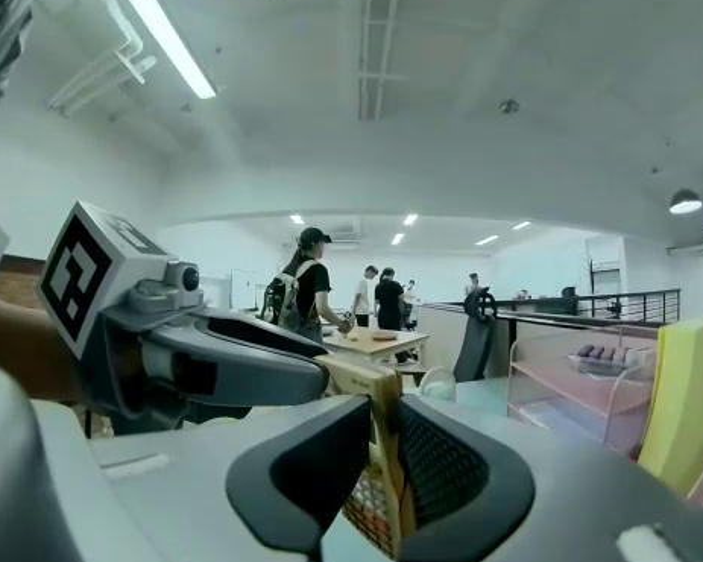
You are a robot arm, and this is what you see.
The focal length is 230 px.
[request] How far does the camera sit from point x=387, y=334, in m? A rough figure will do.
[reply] ~1.95 m
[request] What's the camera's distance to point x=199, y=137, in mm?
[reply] ~2744 mm
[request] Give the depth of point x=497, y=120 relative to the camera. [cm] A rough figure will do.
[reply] ~236 cm
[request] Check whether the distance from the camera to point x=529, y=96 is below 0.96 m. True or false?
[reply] false
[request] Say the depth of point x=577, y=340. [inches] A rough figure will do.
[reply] ~11 in
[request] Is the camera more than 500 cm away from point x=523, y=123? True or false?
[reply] false
